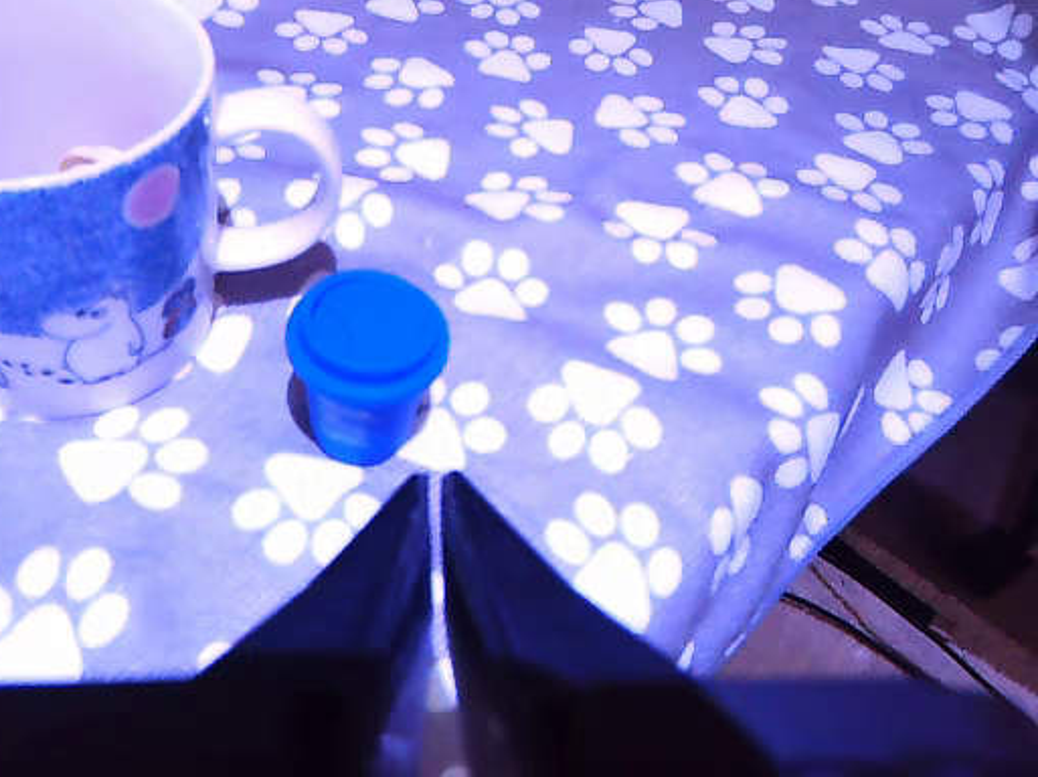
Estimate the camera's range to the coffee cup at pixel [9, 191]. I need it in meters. approximately 0.166 meters
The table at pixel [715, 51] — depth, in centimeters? approximately 37.0 centimeters
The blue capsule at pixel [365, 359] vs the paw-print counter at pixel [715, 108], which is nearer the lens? the blue capsule
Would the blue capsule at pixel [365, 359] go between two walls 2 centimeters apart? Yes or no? no
